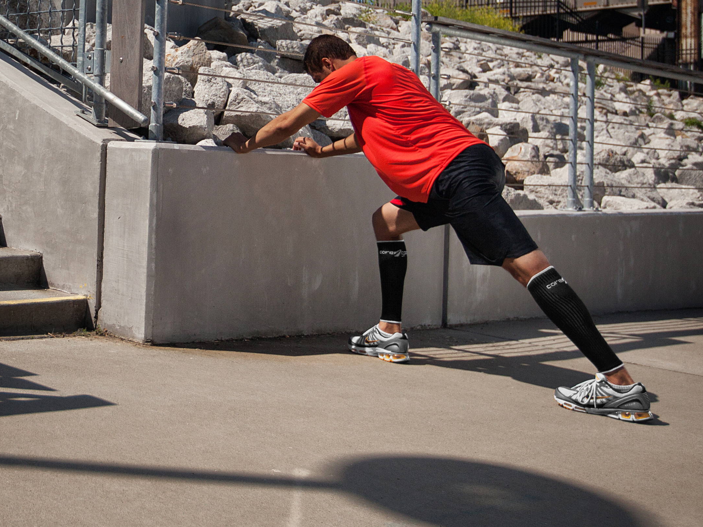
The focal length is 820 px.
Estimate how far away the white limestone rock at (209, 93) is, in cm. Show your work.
Edge pixels: (201, 67), (216, 120)
Physical size: about 38.2 cm
Apparent size = sqrt((216 - 201)^2 + (120 - 67)^2) = 55 px
Distance from the camera = focal length * physical size / apparent size = 820 * 38.2 / 55 = 569.5 cm
